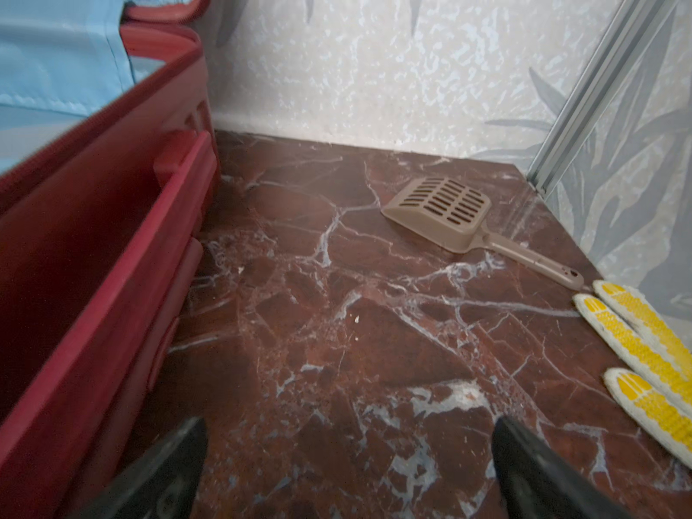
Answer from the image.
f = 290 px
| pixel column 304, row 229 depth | 28 centimeters |
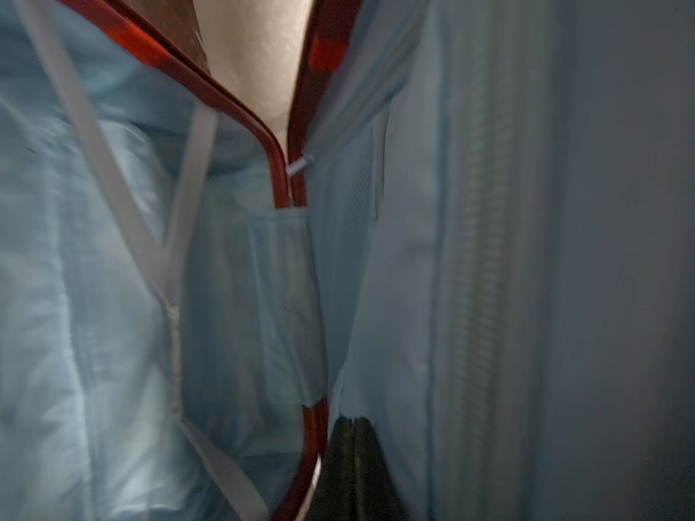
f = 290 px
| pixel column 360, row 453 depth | 8 centimeters |
